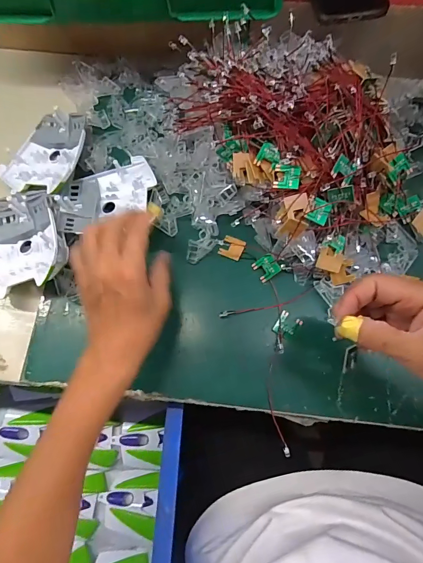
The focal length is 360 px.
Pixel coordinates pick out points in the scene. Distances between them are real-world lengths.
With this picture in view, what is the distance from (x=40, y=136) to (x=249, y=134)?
0.266 meters

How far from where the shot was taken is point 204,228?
409mm

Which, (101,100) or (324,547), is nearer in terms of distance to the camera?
(324,547)

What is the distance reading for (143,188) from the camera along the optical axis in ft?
1.362

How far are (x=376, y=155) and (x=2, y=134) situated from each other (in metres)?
0.497

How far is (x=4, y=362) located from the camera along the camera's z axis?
0.387 metres

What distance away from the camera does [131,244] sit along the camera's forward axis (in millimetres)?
314

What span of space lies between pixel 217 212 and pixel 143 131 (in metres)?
0.147

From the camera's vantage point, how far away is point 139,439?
582 mm

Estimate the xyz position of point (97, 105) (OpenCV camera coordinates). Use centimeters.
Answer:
(-14.8, -22.9, 46.8)

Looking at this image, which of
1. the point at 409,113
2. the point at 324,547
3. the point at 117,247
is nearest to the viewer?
the point at 117,247

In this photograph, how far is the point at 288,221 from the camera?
366mm

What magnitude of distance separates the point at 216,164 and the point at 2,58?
38.3 cm

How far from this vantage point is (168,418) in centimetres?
40.6

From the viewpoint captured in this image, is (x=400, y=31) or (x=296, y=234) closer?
(x=296, y=234)

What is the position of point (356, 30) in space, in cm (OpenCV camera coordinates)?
(17.3, -29.9, 42.9)

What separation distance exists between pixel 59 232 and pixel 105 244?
0.113 metres

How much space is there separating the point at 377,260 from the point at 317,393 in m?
0.160

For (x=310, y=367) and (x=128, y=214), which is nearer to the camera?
(x=128, y=214)

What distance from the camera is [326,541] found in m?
0.364

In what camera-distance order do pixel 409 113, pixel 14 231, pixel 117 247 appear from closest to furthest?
pixel 117 247 < pixel 14 231 < pixel 409 113

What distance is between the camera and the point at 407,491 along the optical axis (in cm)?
44.3

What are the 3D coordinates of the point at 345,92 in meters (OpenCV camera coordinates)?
(0.134, -0.190, 0.362)
